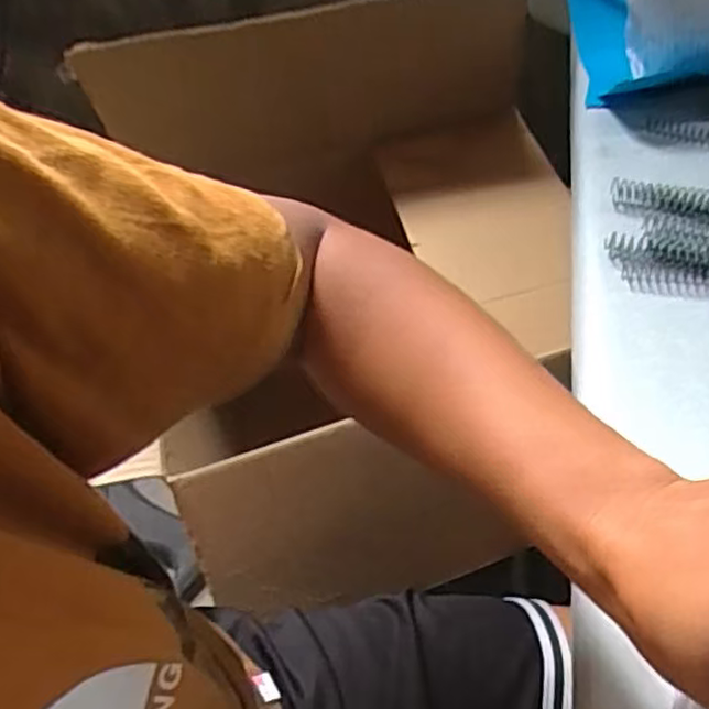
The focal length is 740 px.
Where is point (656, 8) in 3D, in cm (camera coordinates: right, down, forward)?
(23.6, -26.6, 54.3)

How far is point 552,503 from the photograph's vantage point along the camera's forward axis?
23.2 cm

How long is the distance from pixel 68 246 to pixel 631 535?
18.8cm

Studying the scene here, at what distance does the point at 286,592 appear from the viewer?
2.034 ft

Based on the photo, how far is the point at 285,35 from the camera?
648 millimetres

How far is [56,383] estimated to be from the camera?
25.4cm

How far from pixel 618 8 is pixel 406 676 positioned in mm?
574

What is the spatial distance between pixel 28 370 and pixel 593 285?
353 millimetres

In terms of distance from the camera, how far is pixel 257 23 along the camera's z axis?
651 millimetres

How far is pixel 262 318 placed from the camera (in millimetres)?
291

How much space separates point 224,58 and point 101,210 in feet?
1.53

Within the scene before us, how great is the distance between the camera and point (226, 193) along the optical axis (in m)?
0.31

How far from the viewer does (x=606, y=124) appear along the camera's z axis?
1.920 feet

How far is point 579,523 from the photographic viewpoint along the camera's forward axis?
225 millimetres

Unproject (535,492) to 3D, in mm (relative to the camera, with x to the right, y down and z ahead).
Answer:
(62, 46, 237)

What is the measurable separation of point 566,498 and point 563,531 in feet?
0.04

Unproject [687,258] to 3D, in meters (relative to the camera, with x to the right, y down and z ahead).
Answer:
(0.230, -0.066, 0.473)
